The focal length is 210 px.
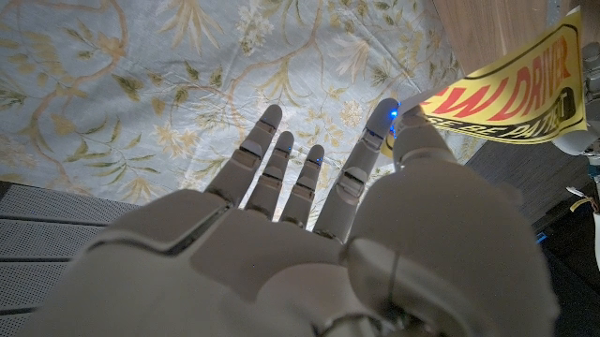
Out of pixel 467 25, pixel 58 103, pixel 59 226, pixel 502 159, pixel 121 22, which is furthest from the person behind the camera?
pixel 502 159

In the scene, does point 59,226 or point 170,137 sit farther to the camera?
point 59,226

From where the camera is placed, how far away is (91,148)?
47.6 cm

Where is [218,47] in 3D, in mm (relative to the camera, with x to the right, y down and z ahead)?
(-179, -250, 440)

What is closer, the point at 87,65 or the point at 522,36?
the point at 87,65

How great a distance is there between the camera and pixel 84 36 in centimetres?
37.3

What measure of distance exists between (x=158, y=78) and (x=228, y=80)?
138mm

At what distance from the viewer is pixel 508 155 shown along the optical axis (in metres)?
1.66

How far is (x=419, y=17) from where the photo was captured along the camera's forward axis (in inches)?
21.12

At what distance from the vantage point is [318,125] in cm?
62.5

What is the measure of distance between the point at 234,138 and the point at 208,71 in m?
0.16

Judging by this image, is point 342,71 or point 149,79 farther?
point 342,71

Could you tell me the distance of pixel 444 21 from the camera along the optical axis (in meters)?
0.58

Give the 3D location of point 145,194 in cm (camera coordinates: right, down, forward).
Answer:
(-44.8, 4.9, 59.2)

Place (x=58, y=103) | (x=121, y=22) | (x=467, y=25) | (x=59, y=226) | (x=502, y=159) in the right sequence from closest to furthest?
(x=121, y=22) → (x=58, y=103) → (x=467, y=25) → (x=59, y=226) → (x=502, y=159)

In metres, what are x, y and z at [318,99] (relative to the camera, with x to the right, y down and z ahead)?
(0.040, -0.191, 0.565)

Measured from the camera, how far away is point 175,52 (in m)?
0.42

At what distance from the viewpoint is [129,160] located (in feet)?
1.71

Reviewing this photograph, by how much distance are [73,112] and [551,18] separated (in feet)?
3.08

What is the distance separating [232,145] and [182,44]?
9.28 inches

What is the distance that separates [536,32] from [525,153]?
170.7 cm

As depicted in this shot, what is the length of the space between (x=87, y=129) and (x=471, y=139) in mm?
1347

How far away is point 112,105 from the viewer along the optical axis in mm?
442
